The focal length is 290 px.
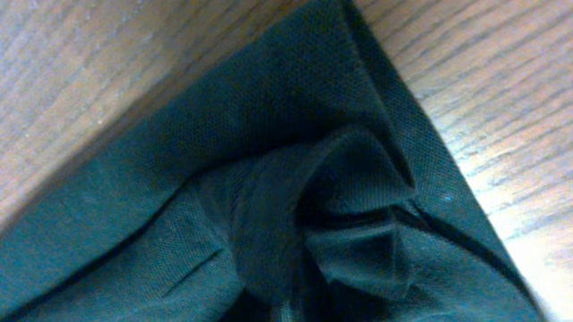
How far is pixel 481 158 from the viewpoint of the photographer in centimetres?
8.6

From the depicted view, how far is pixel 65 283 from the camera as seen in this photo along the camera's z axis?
125 millimetres

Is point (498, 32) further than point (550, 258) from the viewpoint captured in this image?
No

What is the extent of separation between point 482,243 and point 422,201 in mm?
29

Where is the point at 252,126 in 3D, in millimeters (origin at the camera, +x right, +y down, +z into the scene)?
(-9, -10, 85)

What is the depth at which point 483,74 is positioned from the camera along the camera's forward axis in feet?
0.246

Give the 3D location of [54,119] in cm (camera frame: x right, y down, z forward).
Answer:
(-7.5, -1.3, 9.3)

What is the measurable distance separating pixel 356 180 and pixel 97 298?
11.6 centimetres

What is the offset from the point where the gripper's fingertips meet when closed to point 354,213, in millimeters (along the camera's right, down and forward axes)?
(23, -18, -3)

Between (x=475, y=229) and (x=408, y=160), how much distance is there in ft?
0.121

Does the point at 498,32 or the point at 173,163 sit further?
the point at 173,163

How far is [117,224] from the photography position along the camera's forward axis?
10.5 cm

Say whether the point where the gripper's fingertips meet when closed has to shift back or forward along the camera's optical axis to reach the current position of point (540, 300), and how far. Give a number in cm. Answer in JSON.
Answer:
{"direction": "forward", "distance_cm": 1.8}

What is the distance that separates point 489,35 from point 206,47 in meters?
0.072

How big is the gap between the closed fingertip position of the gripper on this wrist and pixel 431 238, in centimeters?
4.9

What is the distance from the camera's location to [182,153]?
9.0 centimetres

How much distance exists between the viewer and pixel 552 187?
8.9 centimetres

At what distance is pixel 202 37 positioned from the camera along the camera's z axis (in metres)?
0.077

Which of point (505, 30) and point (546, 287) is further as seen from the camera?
point (546, 287)

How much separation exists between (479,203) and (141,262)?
0.120 m

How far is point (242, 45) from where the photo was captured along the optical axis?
0.077m

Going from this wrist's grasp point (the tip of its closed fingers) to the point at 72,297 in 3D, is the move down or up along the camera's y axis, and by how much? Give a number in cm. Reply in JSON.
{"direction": "down", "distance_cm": 2.4}

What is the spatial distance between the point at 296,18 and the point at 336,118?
0.028 m

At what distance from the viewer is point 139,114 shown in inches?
3.51

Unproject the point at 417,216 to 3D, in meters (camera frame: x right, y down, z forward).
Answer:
(0.044, 0.019, 0.094)
